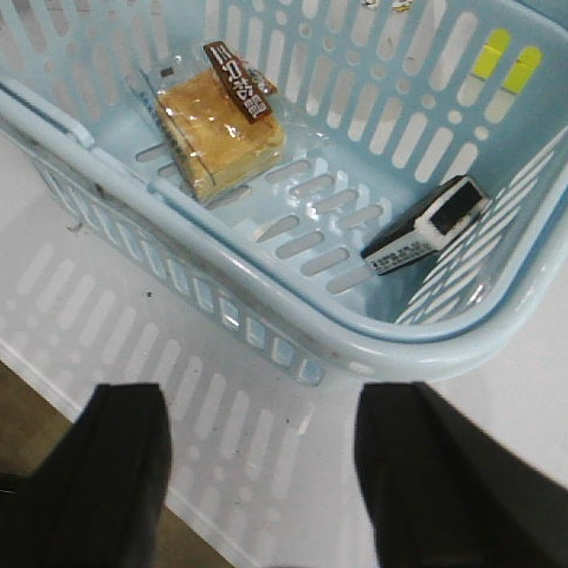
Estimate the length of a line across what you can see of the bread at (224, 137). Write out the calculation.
Actual size ≈ 8.0 cm
Endpoints: (191, 78), (247, 177)
Size in the image = sqrt((247 - 191)^2 + (177 - 78)^2) = 114 px
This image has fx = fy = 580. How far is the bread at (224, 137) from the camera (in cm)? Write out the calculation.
Distance = focal length * actual size / size in the image = 580 * 8.0 / 114 = 40.7 cm
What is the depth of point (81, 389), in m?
0.375
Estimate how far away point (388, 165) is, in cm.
42.9
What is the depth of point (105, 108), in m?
0.430
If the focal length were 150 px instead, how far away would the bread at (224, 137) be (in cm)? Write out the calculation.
Distance = focal length * actual size / size in the image = 150 * 8.0 / 114 = 10.5 cm
